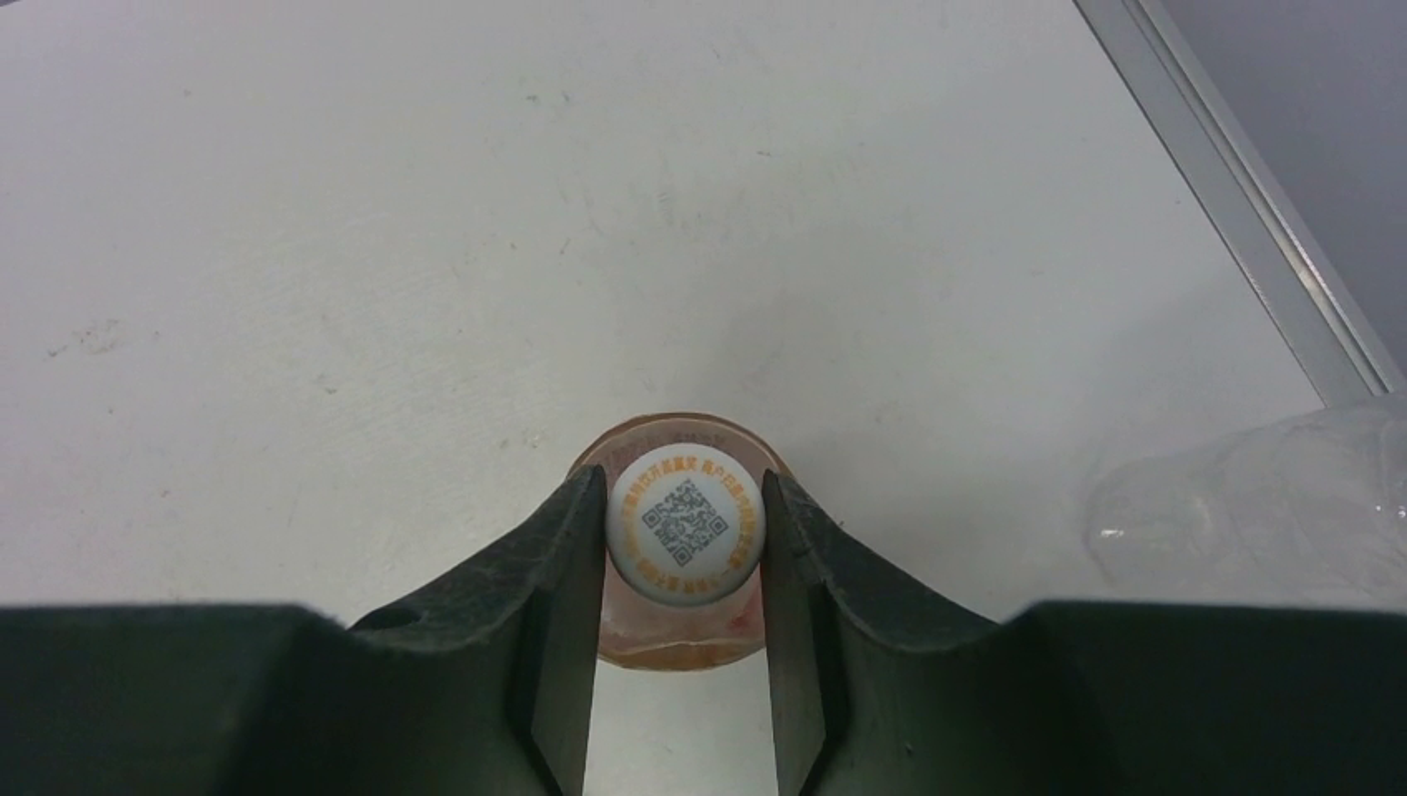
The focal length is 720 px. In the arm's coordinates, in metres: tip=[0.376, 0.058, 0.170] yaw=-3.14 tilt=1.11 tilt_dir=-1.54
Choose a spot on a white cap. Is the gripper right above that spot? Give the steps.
White cap: pixel (686, 523)
Going straight down, the gripper lands at: (683, 484)
Offset right in the image ≈ 0.002 m
Offset up in the image ≈ -0.009 m
Image right, in the arm's axes = (cos(yaw), sin(yaw)) = (cos(-3.14), sin(-3.14)) = (-1.000, -0.002)
Image up, in the arm's axes = (-sin(yaw), cos(yaw)) = (0.002, -1.000)
Move = offset right × image right + offset up × image up = 0.002 × (-1.000, -0.002) + (-0.009) × (0.002, -1.000) = (-0.002, 0.009) m
Target = tip + move = (0.376, 0.058) + (-0.002, 0.009) = (0.374, 0.067) m
Distance to move = √((-0.002)² + 0.009²) = 0.009 m
Lined up (within 0.02 m)? 0.009 < 0.02, so yes
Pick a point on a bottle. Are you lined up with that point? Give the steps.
Bottle: pixel (1258, 518)
Going straight down, the gripper lands at: (683, 484)
Offset right in the image ≈ 0.168 m
Offset up in the image ≈ -0.002 m
Image right, in the arm's axes = (cos(yaw), sin(yaw)) = (cos(-3.14), sin(-3.14)) = (-1.000, -0.002)
Image up, in the arm's axes = (-sin(yaw), cos(yaw)) = (0.002, -1.000)
Move = offset right × image right + offset up × image up = 0.168 × (-1.000, -0.002) + (-0.002) × (0.002, -1.000) = (-0.168, 0.002) m
Target = tip + move = (0.376, 0.058) + (-0.168, 0.002) = (0.208, 0.060) m
Distance to move = √((-0.168)² + 0.002²) = 0.168 m
Lined up (within 0.02 m)? 0.168 ≥ 0.02, so no
